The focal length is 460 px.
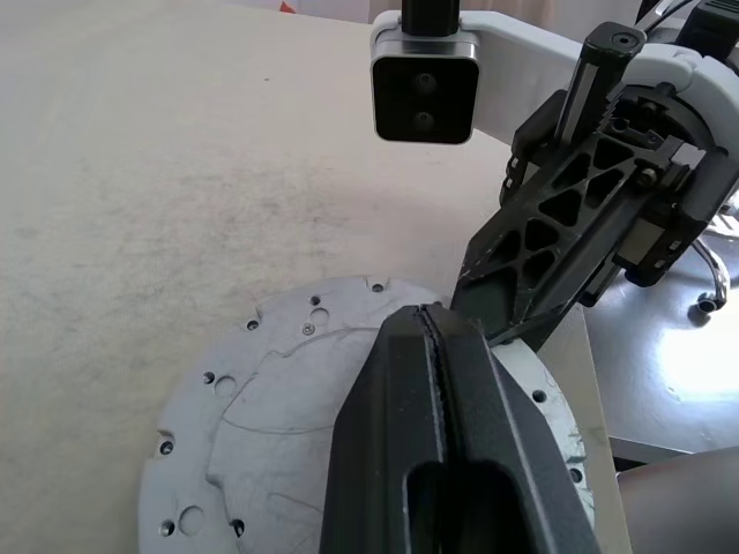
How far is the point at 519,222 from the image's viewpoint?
10.8 cm

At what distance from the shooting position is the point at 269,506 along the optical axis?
0.299ft

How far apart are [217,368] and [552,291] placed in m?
0.082

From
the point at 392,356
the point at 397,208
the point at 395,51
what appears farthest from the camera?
the point at 397,208

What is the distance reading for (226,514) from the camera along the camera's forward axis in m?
0.091

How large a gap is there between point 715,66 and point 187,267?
0.635 ft

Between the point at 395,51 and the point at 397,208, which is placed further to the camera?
the point at 397,208

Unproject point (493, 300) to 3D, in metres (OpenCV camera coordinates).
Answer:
(0.027, 0.005, 0.103)

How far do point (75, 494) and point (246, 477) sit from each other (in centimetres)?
6.7

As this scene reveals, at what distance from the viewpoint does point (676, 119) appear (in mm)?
118

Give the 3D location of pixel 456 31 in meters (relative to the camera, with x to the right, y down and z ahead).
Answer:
(0.026, -0.078, 0.141)

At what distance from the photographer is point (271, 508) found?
0.091m

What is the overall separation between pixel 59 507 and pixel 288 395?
7.7 centimetres

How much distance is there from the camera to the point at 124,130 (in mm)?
272

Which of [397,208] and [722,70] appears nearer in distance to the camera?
[722,70]

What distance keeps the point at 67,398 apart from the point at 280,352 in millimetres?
86

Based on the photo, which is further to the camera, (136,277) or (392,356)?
(136,277)

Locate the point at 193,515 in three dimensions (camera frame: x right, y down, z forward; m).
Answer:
(-0.037, 0.048, 0.092)

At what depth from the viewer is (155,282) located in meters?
0.188

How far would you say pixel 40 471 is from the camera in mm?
130

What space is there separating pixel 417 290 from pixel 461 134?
61 mm

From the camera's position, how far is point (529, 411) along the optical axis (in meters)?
0.072

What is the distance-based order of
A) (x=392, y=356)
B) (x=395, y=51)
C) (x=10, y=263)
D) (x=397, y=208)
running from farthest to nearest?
(x=397, y=208) → (x=10, y=263) → (x=395, y=51) → (x=392, y=356)
